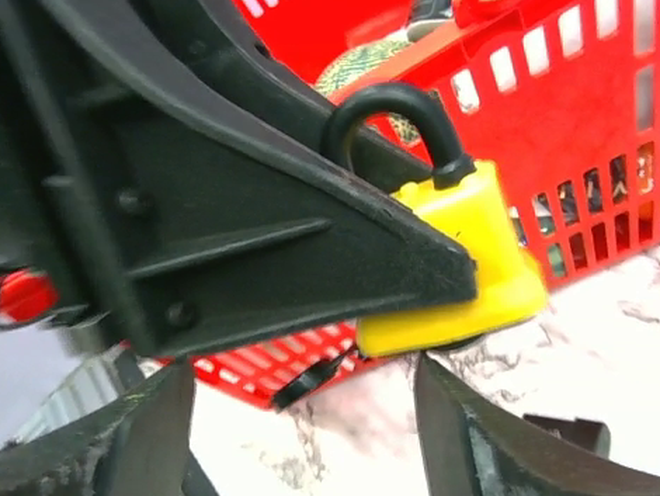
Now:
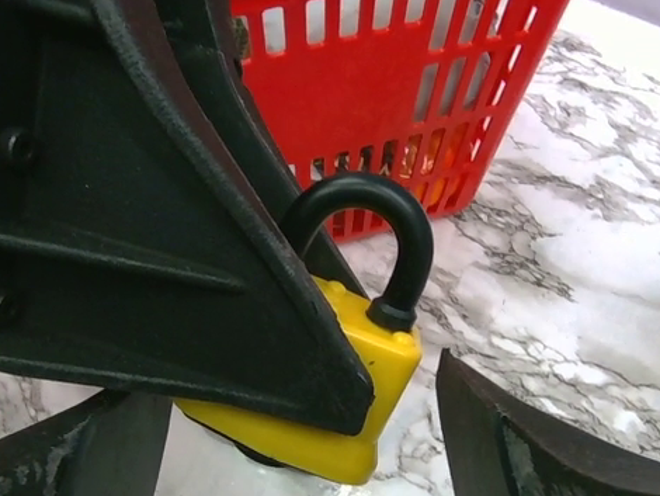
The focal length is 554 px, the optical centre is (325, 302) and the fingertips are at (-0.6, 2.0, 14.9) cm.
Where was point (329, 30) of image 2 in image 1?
[519, 73]
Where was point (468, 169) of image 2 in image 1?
out of view
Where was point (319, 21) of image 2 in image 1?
[507, 69]
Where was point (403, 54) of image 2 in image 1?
[607, 68]
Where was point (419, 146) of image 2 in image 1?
[654, 154]
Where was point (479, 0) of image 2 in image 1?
out of view
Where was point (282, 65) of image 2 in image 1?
[482, 117]
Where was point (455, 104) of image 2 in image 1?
out of view
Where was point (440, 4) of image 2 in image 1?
[636, 7]
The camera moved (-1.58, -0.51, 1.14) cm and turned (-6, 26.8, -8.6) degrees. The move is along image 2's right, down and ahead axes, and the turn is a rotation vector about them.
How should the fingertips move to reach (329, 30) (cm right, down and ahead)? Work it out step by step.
Match in image 1: (519, 73)
Lens distortion: small, but the shift is too small to rely on once the turn is undone
Depth by eye ≈ 23.9 cm
Right of the camera = (x - centre x) · depth / focal length = (329 - 325) · 23.9 / 554 = 0.2 cm
Down from the camera = (y - centre y) · depth / focal length = (30 - 302) · 23.9 / 554 = -11.7 cm
Offset = (right, down, depth) - fingertips = (0.2, -11.7, 23.9) - (-0.6, 2.0, 14.9) = (0.8, -13.7, 9.0) cm
Between the fingers? no
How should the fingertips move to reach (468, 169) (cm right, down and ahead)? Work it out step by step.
Match in image 1: out of view, so can't triangulate
Depth by eye ≈ 37.1 cm
Right of the camera = (x - centre x) · depth / focal length = (468 - 325) · 37.1 / 554 = 9.6 cm
Down from the camera = (y - centre y) · depth / focal length = (169 - 302) · 37.1 / 554 = -8.9 cm
Offset = (right, down, depth) - fingertips = (9.6, -8.9, 37.1) - (-0.6, 2.0, 14.9) = (10.2, -10.9, 22.2) cm
Between the fingers? no
